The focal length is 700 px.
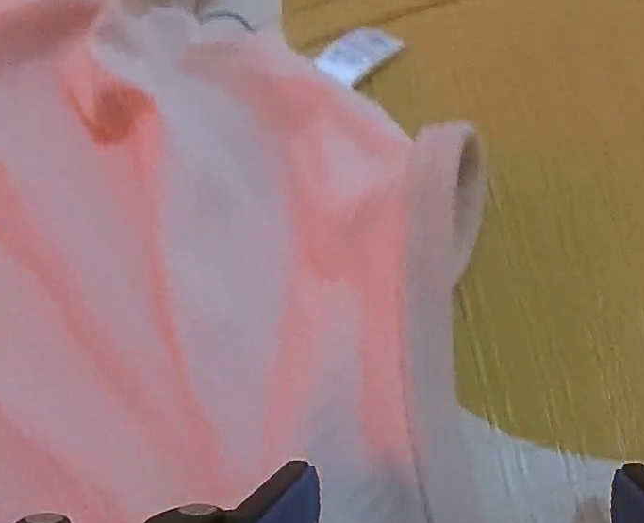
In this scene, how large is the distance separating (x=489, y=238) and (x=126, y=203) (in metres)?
0.141

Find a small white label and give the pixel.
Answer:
(357, 53)

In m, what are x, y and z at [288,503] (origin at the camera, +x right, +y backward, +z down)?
(-0.007, -0.117, 0.042)

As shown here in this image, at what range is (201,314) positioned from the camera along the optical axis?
0.756 ft

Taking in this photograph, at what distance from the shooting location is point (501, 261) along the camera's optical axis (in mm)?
205

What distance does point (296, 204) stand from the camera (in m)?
0.235

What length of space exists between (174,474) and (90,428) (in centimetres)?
4.0

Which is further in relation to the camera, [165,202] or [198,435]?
[165,202]

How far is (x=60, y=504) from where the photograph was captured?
227mm

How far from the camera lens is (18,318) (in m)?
0.268

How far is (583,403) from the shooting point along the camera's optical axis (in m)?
0.180

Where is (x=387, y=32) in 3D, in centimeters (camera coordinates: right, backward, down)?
(2.2, -25.6, -8.7)

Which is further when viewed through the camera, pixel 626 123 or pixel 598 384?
pixel 626 123

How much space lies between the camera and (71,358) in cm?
25.0

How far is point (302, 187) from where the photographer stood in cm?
23.6

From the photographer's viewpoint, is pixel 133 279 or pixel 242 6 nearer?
pixel 133 279

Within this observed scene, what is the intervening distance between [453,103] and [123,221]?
5.14 inches

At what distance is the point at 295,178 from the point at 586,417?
0.123 meters
